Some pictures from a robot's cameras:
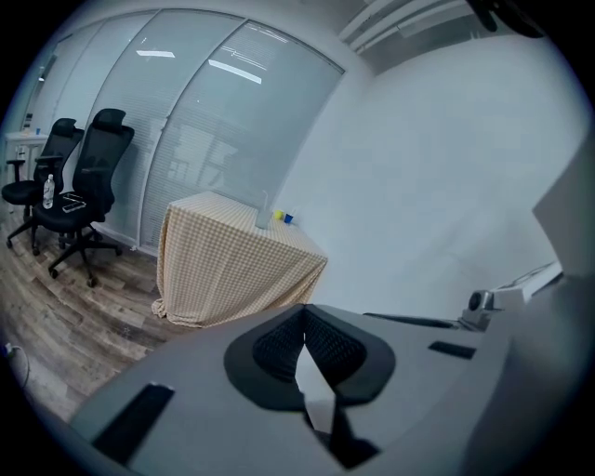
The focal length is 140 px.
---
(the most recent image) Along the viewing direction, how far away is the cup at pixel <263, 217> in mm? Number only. 678
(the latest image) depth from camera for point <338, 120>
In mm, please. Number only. 894
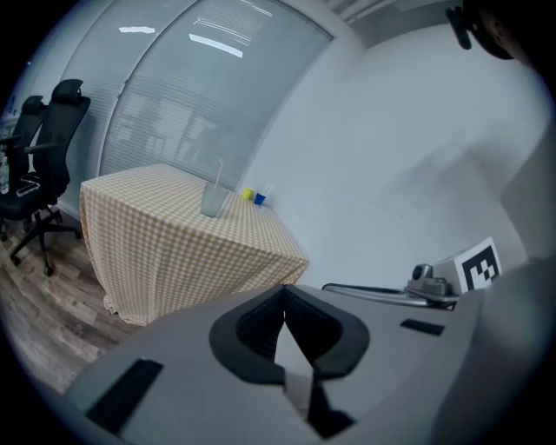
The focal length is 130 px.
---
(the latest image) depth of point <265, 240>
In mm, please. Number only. 467
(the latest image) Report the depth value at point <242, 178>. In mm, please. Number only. 852
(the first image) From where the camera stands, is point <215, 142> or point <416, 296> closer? point <416, 296>
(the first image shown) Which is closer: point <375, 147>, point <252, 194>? point <375, 147>
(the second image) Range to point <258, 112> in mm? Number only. 691
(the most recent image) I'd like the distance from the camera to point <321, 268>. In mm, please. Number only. 452
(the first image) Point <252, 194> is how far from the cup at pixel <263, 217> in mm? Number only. 518
